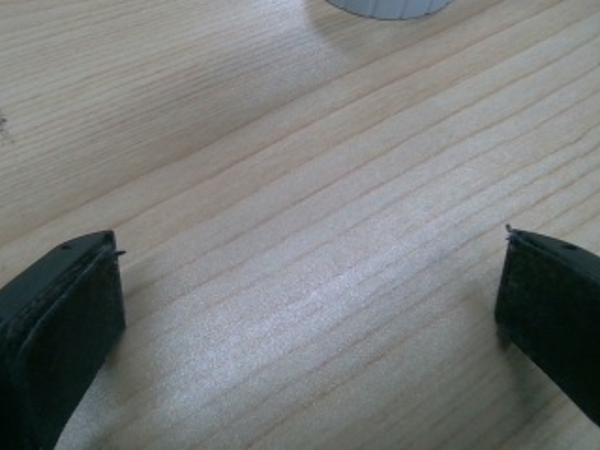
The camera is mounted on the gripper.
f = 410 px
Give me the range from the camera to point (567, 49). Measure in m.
0.146 m
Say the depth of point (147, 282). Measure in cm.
10.0 cm
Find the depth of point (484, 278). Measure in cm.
10.7 cm
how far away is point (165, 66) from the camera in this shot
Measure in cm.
13.2 cm
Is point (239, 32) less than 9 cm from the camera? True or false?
false
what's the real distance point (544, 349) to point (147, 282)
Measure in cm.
8.8 cm
